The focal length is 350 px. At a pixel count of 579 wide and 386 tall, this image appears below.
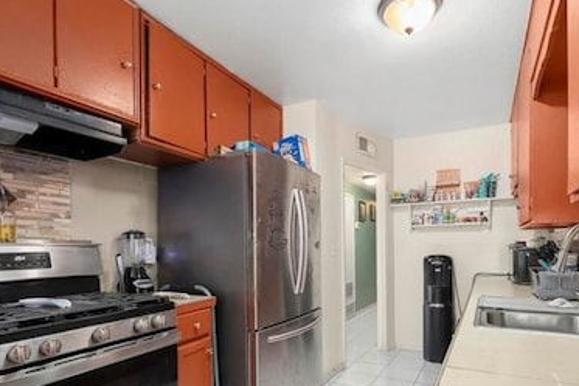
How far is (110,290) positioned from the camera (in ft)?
6.63

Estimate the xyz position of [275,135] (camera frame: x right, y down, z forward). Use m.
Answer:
(-0.09, -0.43, 2.92)

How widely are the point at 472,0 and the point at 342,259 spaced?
2057 millimetres

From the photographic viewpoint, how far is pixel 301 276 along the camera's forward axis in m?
2.31

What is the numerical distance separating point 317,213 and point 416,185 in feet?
5.62

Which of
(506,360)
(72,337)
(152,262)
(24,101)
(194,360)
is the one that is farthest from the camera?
(152,262)

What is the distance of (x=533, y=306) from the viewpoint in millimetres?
1549

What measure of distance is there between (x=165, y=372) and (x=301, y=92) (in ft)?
6.86

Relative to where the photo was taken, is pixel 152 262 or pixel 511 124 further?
pixel 511 124

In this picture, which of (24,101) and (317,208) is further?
(317,208)

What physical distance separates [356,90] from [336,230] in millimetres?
1145

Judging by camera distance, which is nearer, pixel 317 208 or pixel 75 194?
pixel 75 194

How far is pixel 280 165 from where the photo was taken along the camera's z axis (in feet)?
7.32

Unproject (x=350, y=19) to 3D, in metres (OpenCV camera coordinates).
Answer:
(0.32, -0.85, 1.88)

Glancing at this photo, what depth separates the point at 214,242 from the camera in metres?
2.11

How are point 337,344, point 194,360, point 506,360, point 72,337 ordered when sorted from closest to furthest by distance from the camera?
point 506,360 < point 72,337 < point 194,360 < point 337,344

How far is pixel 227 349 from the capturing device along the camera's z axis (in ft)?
6.49

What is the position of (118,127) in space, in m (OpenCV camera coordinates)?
(-0.79, -0.28, 1.77)

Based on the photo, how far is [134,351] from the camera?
4.62 ft

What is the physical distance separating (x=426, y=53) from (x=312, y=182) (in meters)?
1.06

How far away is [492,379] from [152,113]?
1.86m

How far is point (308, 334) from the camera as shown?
2317mm

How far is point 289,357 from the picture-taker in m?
2.13
